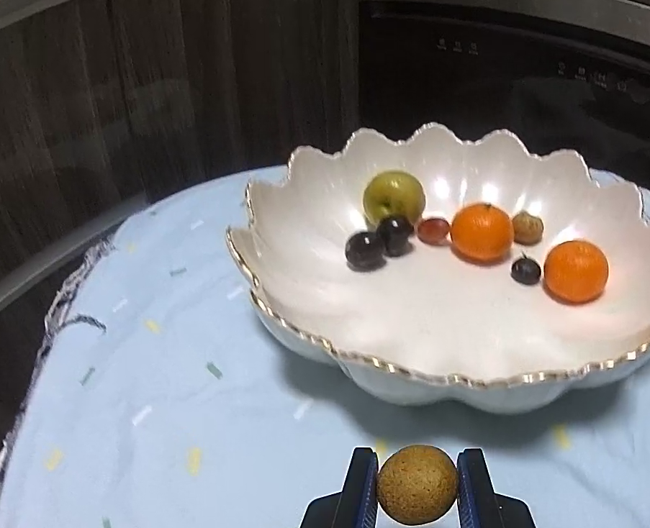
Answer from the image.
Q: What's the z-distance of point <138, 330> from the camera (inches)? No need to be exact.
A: 11 inches, roughly.
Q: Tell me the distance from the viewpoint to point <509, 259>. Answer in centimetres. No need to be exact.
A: Estimated at 30 centimetres.
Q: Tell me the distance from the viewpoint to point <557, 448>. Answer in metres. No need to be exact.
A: About 0.18 metres from the camera.
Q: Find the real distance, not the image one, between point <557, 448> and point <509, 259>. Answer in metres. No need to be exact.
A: They're about 0.16 metres apart.
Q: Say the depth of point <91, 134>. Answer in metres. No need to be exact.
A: Estimated at 0.52 metres.
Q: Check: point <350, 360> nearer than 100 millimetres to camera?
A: no
